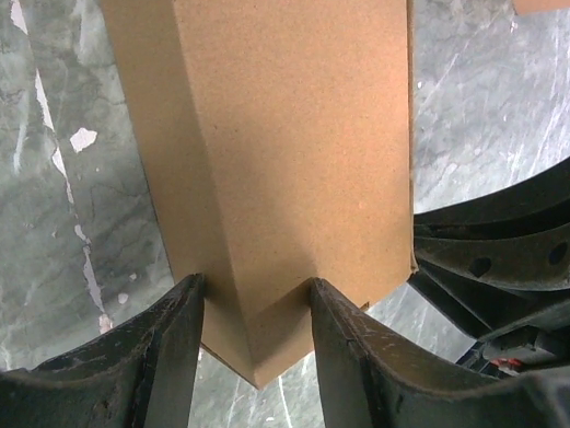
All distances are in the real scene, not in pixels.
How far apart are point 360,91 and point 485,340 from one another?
136 millimetres

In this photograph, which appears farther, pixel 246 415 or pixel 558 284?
pixel 246 415

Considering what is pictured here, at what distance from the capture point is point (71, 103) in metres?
0.134

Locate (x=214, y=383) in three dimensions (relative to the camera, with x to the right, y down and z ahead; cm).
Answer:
(-3.3, 8.1, 19.8)

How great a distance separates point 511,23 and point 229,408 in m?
0.333

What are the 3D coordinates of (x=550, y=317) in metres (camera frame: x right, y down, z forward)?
(0.093, 0.037, 0.152)

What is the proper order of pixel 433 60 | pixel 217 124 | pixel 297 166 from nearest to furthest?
pixel 217 124
pixel 297 166
pixel 433 60

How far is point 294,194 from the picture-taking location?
0.445 feet

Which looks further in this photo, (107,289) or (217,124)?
(107,289)

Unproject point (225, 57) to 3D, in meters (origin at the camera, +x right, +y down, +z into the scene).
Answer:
(-0.015, -0.040, 0.110)

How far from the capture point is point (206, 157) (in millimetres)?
113

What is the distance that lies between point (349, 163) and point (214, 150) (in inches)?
2.15

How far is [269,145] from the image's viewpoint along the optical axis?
0.411 ft

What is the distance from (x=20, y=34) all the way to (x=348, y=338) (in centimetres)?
12.4

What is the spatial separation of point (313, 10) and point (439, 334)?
0.999 feet

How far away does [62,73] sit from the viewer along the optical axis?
131 millimetres

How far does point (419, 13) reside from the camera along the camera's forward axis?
0.252m

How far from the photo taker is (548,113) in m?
0.426

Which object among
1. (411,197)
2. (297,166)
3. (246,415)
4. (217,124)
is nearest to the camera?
(217,124)

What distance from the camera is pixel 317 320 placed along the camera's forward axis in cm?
13.4

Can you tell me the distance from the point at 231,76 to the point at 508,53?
30.4 centimetres

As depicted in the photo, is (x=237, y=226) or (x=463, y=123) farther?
(x=463, y=123)

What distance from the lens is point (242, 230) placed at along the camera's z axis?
12.4 cm
